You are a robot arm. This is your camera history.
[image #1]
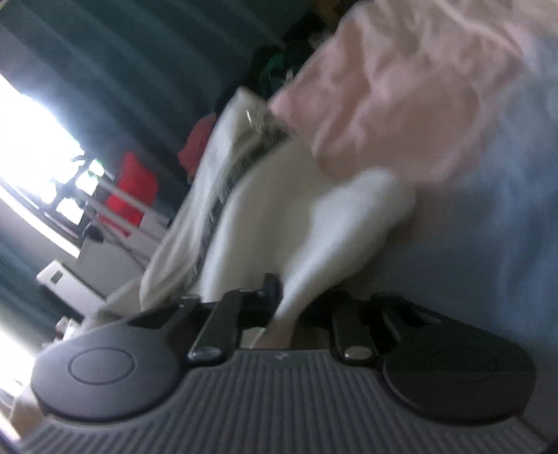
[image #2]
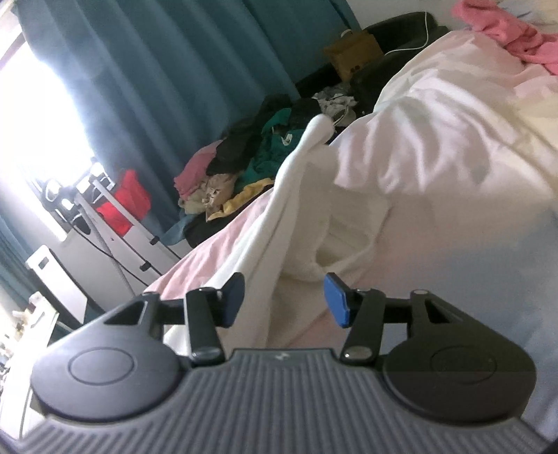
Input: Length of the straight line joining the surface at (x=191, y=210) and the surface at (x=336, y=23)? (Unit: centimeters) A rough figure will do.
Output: 144 centimeters
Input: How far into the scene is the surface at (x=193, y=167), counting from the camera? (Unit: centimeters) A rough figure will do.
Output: 117 centimeters
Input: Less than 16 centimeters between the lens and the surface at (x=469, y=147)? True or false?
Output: False
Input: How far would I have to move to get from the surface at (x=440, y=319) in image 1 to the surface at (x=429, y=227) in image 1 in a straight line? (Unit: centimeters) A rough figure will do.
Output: 6 centimeters
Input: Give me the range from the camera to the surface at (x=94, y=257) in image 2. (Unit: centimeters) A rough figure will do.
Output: 138 centimeters
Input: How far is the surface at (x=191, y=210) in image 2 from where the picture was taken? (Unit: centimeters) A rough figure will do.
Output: 113 centimeters
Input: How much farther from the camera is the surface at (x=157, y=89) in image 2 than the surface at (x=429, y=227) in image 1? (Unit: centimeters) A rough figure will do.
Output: 102 centimeters
